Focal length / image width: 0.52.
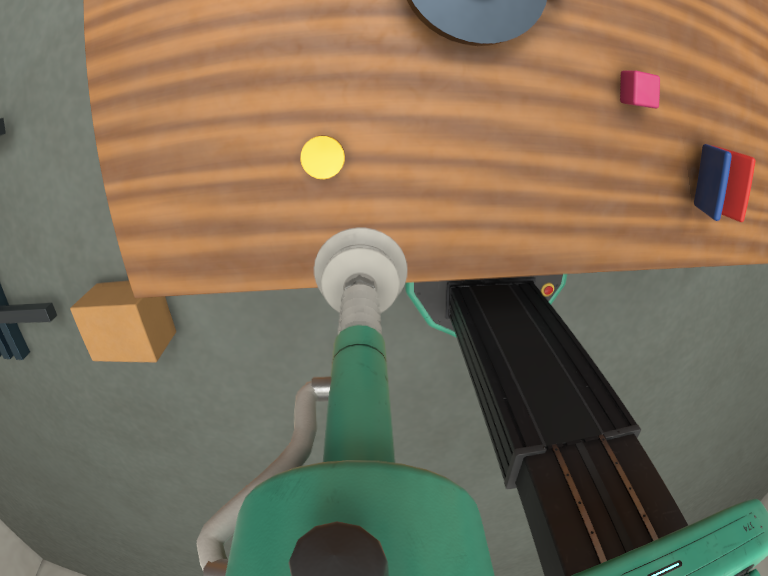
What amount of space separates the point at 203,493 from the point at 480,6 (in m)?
2.683

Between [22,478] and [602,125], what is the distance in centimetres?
439.0

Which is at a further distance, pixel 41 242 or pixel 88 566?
pixel 88 566

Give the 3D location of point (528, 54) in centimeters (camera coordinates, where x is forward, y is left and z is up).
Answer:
(43.3, -18.9, 30.5)

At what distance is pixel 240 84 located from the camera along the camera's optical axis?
1.434 ft

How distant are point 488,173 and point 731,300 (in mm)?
2139

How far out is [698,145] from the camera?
486 millimetres

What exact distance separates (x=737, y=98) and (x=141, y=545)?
4407 millimetres

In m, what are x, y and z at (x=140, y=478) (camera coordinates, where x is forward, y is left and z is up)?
(2.046, 1.591, -1.245)

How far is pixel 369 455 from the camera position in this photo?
0.276 ft

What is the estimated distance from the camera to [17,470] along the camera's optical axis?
2.141 m

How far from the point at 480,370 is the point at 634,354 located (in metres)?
1.367

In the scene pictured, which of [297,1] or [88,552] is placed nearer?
[297,1]

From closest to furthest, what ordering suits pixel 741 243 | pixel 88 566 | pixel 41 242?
pixel 741 243
pixel 41 242
pixel 88 566

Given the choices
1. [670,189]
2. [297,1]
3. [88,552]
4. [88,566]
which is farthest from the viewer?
[88,566]

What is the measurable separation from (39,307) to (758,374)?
4434mm

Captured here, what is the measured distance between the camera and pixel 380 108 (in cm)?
46.4

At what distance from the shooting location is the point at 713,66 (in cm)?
42.1

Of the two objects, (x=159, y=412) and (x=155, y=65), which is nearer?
(x=155, y=65)

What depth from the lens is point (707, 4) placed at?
14.58 inches

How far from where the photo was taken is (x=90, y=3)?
0.349 meters

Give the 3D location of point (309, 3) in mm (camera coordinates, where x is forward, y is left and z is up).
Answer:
(395, 92, 350)

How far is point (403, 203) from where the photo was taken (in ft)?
1.719
